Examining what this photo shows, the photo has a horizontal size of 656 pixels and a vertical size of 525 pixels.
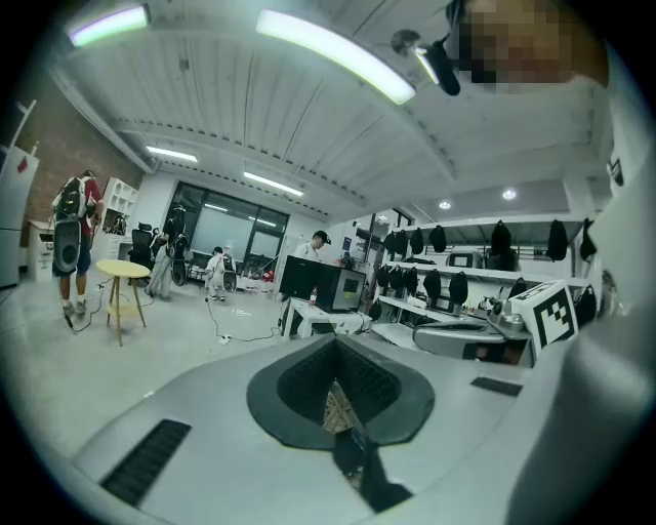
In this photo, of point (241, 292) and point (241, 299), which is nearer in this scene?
point (241, 299)

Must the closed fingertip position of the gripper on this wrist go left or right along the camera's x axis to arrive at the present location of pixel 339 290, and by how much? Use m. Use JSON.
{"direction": "right", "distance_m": 0.080}

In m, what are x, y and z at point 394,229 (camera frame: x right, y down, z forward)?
(0.777, -0.390, 1.806)

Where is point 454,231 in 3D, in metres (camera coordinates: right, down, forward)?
(1.244, -0.298, 1.302)

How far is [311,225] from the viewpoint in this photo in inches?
190.85

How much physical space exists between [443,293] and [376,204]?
243.3 centimetres

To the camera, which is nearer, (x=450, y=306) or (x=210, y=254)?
(x=450, y=306)

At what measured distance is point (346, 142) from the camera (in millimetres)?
1812

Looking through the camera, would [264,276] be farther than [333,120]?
Yes

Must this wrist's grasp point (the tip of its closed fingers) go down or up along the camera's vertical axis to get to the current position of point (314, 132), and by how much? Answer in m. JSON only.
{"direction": "up", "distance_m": 1.797}

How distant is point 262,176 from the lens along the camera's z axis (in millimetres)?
2534

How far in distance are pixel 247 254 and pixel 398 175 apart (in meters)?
4.190

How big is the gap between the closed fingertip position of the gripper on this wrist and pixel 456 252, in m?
1.643

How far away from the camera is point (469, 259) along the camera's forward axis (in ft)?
3.603

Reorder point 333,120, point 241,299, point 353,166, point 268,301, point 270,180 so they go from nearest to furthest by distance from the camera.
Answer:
point 333,120, point 353,166, point 270,180, point 241,299, point 268,301

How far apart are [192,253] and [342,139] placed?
14.276 feet

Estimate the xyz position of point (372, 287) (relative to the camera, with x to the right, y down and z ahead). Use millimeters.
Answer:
(1616, 1044, 5837)

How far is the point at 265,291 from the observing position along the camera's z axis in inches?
154.57

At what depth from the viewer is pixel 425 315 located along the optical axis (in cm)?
121.9

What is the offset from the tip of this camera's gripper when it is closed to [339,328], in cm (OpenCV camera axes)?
(7.9, 61.6, 133.8)

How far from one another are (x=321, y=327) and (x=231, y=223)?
154.79 inches

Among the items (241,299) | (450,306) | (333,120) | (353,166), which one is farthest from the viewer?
(241,299)

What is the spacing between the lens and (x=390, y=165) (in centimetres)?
205.4

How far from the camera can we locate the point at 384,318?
2.068 metres

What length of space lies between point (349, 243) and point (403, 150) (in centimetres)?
387.7

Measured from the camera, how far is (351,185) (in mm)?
2883

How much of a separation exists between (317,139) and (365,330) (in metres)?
2.591
